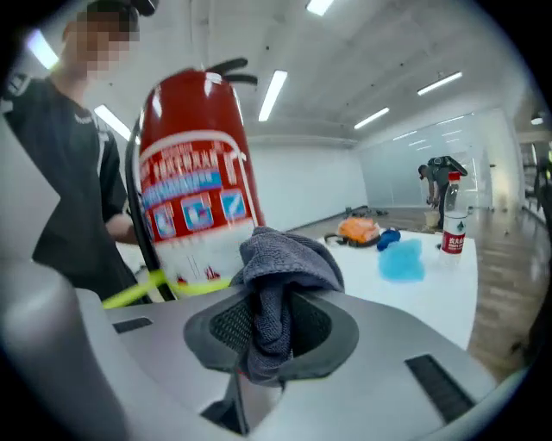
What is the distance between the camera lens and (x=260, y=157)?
3.502 meters

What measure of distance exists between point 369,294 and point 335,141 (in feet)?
16.942

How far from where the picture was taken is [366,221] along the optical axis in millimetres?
452

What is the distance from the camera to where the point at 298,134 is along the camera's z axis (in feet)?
11.251

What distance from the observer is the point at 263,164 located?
3.556 meters

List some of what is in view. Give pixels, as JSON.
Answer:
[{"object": "cloth", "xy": [285, 266]}]

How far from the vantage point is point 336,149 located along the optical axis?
4.056m

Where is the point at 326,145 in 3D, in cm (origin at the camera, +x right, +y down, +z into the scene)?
(180.1, -252.2, 395.2)

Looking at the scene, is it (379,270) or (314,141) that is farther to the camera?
(314,141)

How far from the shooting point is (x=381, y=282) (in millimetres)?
245

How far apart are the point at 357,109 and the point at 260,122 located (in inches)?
124.08

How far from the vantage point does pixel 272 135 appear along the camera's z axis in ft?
11.328

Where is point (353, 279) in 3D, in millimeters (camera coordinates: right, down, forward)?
(205, 157, 289)

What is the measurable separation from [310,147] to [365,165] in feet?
7.751

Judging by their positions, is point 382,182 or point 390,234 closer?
point 390,234

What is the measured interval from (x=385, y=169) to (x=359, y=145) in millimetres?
1426

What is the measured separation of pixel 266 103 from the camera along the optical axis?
202.3 cm

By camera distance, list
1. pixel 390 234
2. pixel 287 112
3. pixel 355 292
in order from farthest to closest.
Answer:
pixel 287 112
pixel 390 234
pixel 355 292
